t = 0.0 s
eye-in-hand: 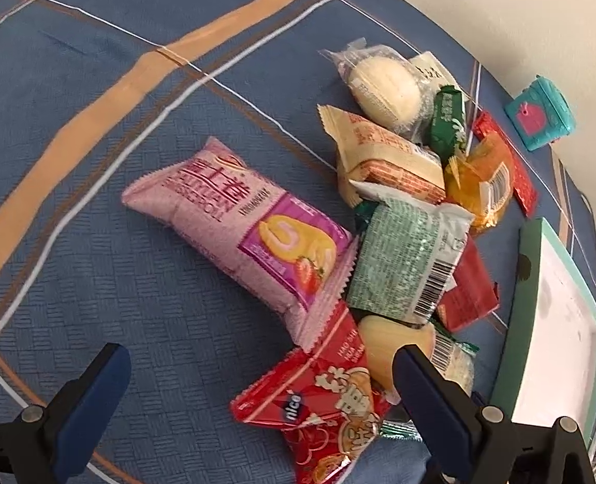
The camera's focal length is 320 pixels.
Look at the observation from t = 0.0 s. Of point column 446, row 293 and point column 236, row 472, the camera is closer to point column 236, row 472.
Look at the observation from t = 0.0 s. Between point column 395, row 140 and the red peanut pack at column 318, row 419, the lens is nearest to the red peanut pack at column 318, row 419.
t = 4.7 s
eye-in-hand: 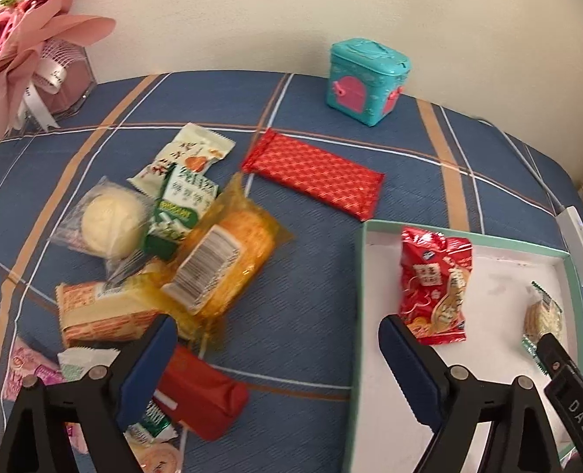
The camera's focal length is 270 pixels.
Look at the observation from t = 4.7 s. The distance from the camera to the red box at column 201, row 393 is 5 inches.
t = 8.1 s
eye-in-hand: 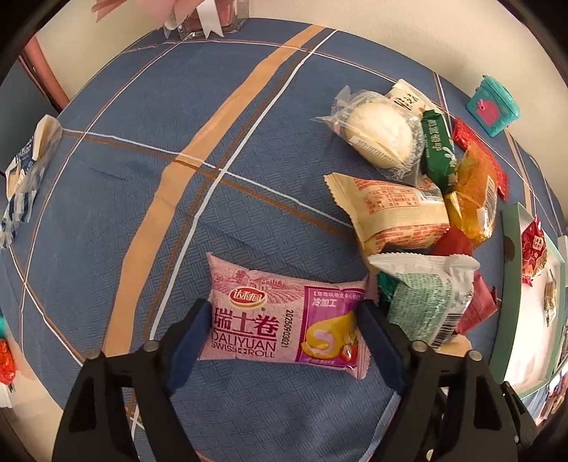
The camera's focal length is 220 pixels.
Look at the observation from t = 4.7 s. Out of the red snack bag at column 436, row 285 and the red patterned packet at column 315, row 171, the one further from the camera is the red patterned packet.
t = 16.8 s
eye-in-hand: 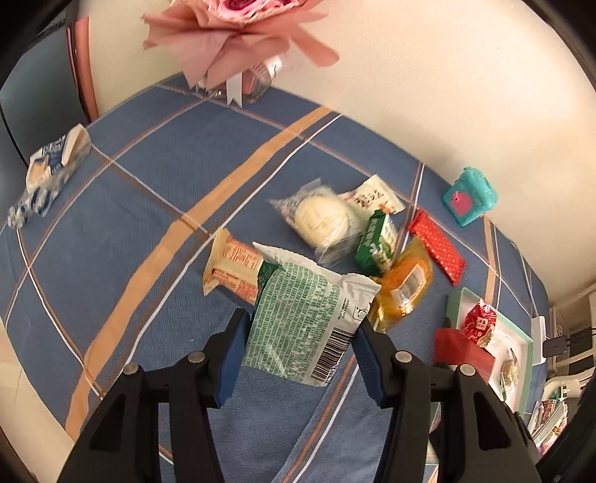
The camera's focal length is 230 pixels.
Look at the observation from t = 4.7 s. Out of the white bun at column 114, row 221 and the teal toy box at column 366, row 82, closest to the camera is the white bun.
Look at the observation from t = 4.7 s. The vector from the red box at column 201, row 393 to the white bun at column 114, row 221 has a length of 5 inches.
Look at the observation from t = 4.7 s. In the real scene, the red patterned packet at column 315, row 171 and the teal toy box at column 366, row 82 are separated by 5 inches, point to point.
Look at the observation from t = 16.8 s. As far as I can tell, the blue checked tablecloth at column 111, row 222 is 8 inches from the camera.
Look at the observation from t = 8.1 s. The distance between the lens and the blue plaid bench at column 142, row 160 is 6 inches.
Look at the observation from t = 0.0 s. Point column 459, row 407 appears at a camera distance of 3 inches.
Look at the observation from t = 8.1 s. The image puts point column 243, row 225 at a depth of 6 inches.
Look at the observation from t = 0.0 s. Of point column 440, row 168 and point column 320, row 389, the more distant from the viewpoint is point column 440, row 168.
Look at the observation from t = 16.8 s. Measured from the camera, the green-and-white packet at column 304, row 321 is 4 inches away.
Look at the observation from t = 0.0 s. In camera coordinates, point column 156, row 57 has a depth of 7 inches.
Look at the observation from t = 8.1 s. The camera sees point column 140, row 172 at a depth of 6 inches.
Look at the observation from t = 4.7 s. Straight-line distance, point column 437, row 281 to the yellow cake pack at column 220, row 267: 5 inches.
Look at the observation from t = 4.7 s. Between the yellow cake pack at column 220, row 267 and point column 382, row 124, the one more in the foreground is the yellow cake pack at column 220, row 267.
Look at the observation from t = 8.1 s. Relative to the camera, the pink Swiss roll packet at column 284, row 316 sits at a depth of 4 inches.
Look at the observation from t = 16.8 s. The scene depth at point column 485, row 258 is 13 inches.
